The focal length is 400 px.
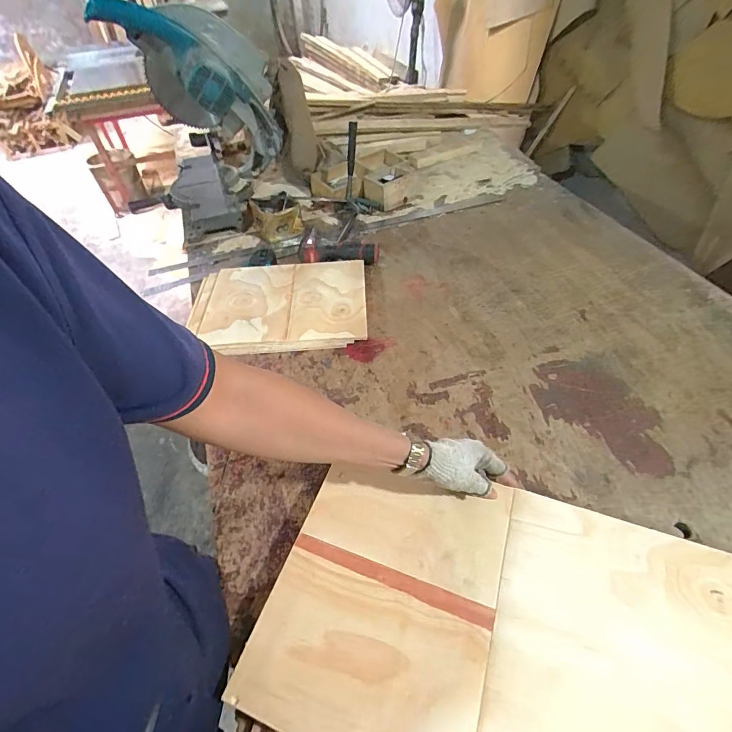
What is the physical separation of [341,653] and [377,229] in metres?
0.928

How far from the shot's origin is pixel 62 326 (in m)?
0.226

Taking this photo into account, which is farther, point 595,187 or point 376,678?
point 595,187

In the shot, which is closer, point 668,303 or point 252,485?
point 252,485

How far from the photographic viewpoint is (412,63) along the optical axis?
2.248m

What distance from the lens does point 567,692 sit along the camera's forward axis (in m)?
0.421

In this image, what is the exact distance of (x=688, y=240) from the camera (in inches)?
49.10

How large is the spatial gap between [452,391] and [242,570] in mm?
433

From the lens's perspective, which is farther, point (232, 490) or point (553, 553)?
point (232, 490)

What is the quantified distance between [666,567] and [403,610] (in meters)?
0.318

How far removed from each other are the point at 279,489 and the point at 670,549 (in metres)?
0.524

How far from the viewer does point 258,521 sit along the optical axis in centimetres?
59.1

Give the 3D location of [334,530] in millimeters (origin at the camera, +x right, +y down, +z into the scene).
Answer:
(-43, 223, 546)

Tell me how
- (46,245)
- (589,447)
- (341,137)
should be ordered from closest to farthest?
(46,245) < (589,447) < (341,137)

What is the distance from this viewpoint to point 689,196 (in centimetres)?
116.1

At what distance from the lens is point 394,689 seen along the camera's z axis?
43.3cm

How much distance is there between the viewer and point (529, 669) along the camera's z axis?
0.436 m

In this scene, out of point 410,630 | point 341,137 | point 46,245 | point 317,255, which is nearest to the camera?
point 46,245

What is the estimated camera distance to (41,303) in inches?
8.48

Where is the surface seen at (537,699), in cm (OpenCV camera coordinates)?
(17.9, 34.8, 42.0)

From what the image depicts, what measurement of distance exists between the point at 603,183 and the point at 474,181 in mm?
608

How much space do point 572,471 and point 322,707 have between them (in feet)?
1.468

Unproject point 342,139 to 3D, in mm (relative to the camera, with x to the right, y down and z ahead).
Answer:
(-78, -752, 1338)
